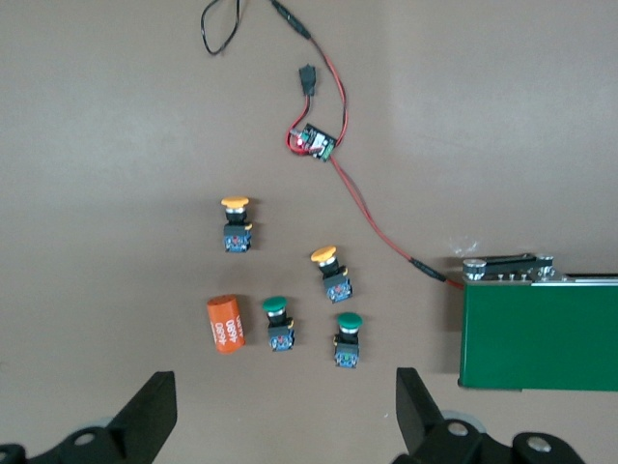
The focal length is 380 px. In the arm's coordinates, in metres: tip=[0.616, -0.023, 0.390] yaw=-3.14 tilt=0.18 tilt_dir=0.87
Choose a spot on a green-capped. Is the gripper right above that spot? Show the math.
Green-capped: pixel (278, 324)
Spot straight below the gripper: (336, 217)
Gap right in the image ~ -0.087 m
Gap up in the image ~ -0.160 m
Image right, in the arm's axes = (cos(yaw), sin(yaw)) = (cos(-3.14), sin(-3.14)) = (-1.000, -0.002)
Image up, in the arm's axes = (-sin(yaw), cos(yaw)) = (0.002, -1.000)
Move = gap right * image right + gap up * image up = -0.087 * (-1.000, -0.002) + (-0.160) * (0.002, -1.000) = (0.087, 0.160) m
New position = tip + move = (0.616, -0.023) + (0.087, 0.160) = (0.703, 0.137) m
Length of the move = sqrt(0.087**2 + 0.160**2) = 0.182 m
Lined up (within 0.02 m)? 0.182 >= 0.02, so no
